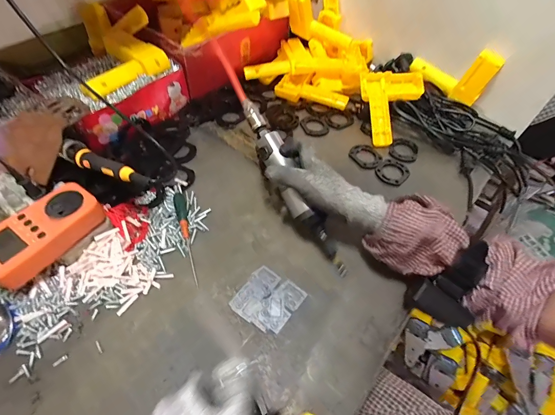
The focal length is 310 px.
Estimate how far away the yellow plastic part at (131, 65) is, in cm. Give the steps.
Edges: (86, 82), (163, 50)
Physical size across the line of sight: about 13.9 cm
Size in pixels = sqrt((163 - 86)^2 + (82 - 50)^2) = 83 px
Depth = focal length * physical size / size in pixels = 310 * 13.9 / 83 = 51.9 cm
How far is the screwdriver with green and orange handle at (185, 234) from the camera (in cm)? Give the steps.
Edges: (183, 192), (197, 287)
Physical size across the line of sight: about 12.8 cm
Size in pixels = sqrt((197 - 183)^2 + (287 - 192)^2) = 96 px
Depth = focal length * physical size / size in pixels = 310 * 12.8 / 96 = 41.3 cm
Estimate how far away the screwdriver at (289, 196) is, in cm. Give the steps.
Edges: (245, 100), (342, 276)
Physical size across the line of sight: about 26.8 cm
Size in pixels = sqrt((342 - 245)^2 + (276 - 100)^2) = 201 px
Depth = focal length * physical size / size in pixels = 310 * 26.8 / 201 = 41.3 cm
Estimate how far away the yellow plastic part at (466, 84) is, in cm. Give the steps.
Edges: (416, 57), (477, 99)
Physical size across the line of sight: about 14.8 cm
Size in pixels = sqrt((477 - 416)^2 + (99 - 57)^2) = 74 px
Depth = focal length * physical size / size in pixels = 310 * 14.8 / 74 = 62.0 cm
